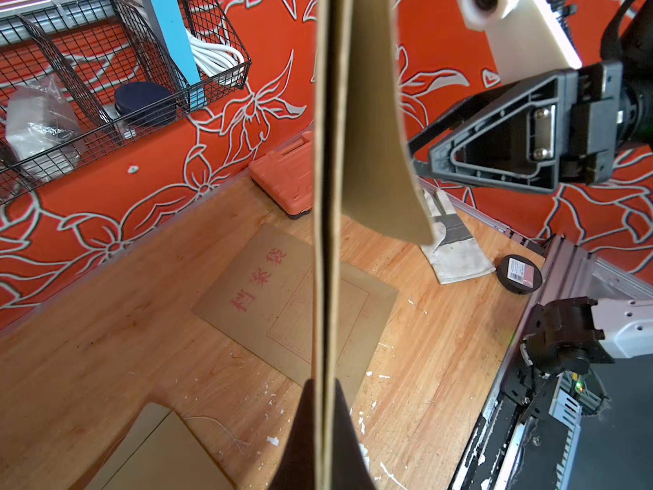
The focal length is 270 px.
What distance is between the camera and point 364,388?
473 millimetres

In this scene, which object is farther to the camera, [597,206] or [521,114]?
[597,206]

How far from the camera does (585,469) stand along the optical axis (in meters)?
0.427

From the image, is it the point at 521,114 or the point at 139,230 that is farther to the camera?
the point at 139,230

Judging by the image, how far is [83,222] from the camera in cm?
53.0

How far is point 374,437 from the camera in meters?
0.437

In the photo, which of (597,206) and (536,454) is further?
(597,206)

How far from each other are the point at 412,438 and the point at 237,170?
69.6 centimetres

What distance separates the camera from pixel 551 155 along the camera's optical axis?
168 millimetres

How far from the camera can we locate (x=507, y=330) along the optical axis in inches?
21.15

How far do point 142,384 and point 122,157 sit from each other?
39.5cm

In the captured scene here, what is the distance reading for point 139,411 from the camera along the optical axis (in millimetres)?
440

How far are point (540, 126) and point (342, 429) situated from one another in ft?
0.637

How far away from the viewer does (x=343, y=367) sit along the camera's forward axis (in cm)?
48.7

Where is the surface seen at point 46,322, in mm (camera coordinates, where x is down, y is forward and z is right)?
(135, 508, -523)

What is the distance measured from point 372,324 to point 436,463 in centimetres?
21.2

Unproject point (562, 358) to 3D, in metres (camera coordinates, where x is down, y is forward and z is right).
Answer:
(0.159, 0.422, 0.354)
